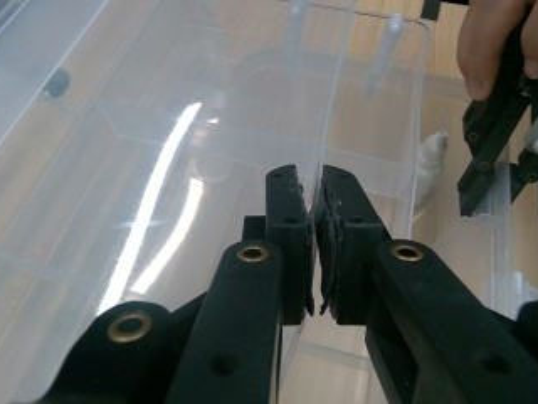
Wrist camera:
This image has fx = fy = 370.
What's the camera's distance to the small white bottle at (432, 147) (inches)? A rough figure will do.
10 inches

